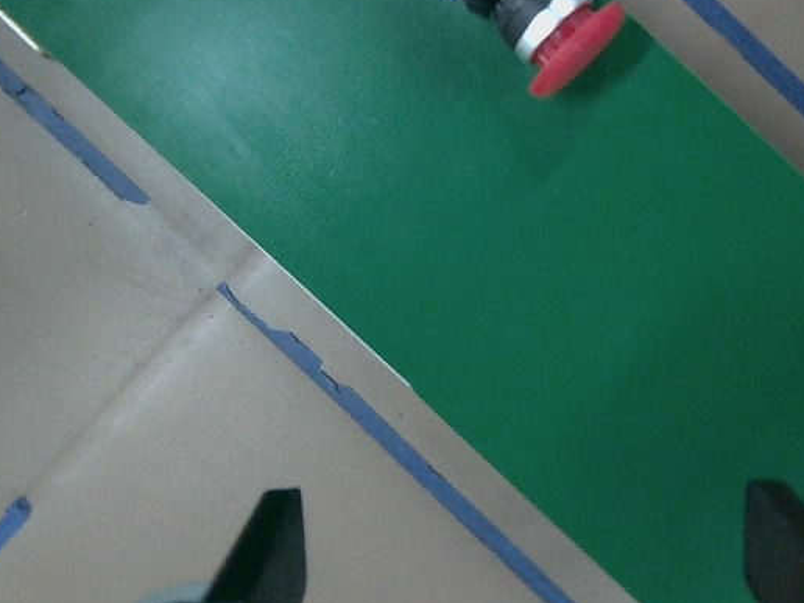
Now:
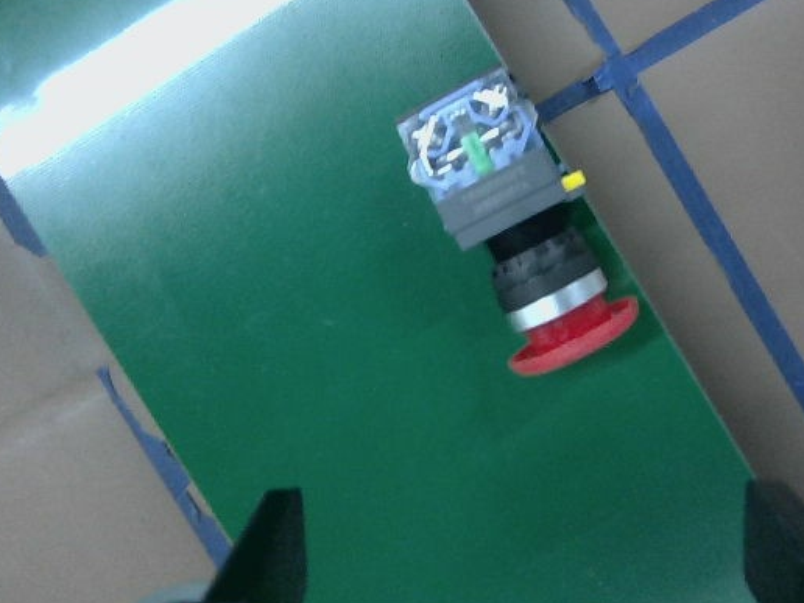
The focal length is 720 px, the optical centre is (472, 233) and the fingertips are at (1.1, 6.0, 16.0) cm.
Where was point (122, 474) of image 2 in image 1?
[262, 370]
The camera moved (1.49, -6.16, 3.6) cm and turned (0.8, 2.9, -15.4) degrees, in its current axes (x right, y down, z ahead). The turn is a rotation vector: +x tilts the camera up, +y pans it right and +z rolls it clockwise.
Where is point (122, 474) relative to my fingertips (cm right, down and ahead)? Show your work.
Same point in image 1: (262, 370)
Lens distortion: small
Without the rotation = (262, 370) rotated by (-0.8, -2.9, 15.4) degrees = (191, 316)
Shift in y = 316 − 474 = -158 px
Pixels from centre = 316 − 233 = 83 px
Depth = (focal length × move down − pixels from centre × move ahead) ÷ shift = (720 × (-6.16) − 83 × 3.6) ÷ (-158) = (-4435.2 − 298.8) ÷ (-158) = -4734 ÷ (-158) = 30.0 cm
Right of the camera = (x − centre x) × depth ÷ focal length = (122 − 472) × 30.0 ÷ 720 = -14.6 cm
Down from the camera = (y − centre y) × depth ÷ focal length = (474 − 233) × 30.0 ÷ 720 = 10.0 cm
Offset = (right, down, depth) − fingertips = (-14.6, 10.0, 30.0) − (1.1, 6.0, 16.0) = (-15.7, 4.0, 14.0) cm
Between the fingers? no
